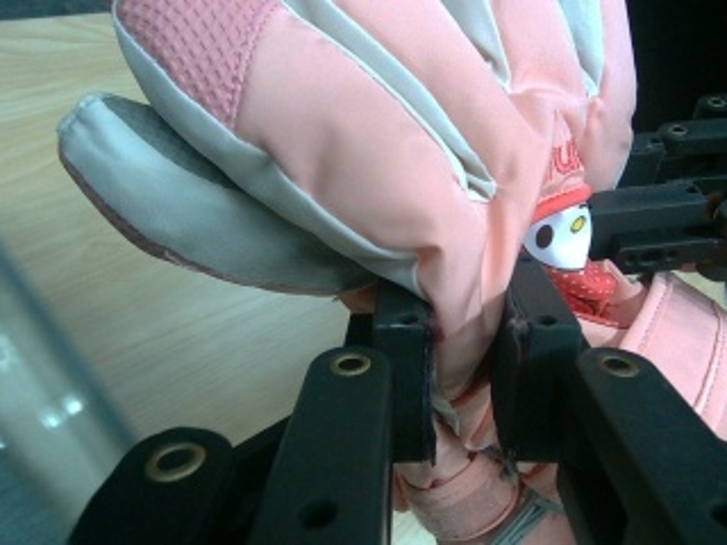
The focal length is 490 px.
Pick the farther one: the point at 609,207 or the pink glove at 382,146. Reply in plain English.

Of the point at 609,207 and the pink glove at 382,146, the one with the larger depth is the point at 609,207.

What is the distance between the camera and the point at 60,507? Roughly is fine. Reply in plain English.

In camera coordinates, the point at 60,507 has a depth of 22 cm.

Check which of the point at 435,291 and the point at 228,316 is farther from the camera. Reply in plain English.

Between the point at 435,291 and the point at 228,316, the object deeper in the scene is the point at 228,316.

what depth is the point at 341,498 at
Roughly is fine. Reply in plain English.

The depth of the point at 341,498 is 5 cm.

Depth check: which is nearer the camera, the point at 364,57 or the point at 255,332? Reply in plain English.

Checking the point at 364,57 against the point at 255,332, the one with less depth is the point at 364,57.

